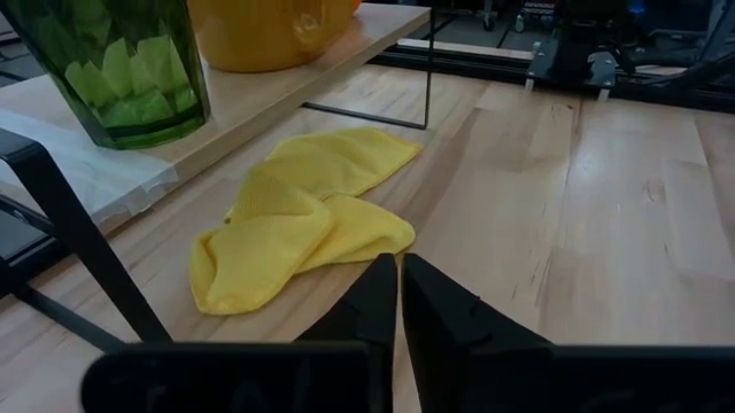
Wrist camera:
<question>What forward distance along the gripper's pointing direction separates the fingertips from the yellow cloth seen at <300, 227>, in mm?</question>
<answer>170 millimetres along the approach axis.</answer>
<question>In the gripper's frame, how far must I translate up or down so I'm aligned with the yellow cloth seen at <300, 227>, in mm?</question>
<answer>It's 55 millimetres down.</answer>
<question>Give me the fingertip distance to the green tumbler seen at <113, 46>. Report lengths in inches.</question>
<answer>Close to 6.3 inches.</answer>
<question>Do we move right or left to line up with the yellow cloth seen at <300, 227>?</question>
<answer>Left, judging by the image.</answer>
